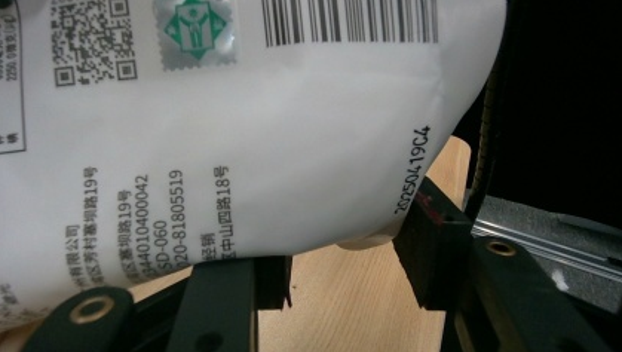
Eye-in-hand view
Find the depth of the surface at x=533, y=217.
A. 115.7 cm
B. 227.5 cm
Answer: A
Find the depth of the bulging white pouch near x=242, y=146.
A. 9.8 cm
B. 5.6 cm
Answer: B
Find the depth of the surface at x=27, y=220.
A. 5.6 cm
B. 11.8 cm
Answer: A
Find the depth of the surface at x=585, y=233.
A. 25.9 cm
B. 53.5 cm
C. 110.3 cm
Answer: C
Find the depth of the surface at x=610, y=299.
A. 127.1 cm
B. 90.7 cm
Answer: B
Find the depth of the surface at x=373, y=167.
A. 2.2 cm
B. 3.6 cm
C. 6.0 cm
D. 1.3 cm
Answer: C
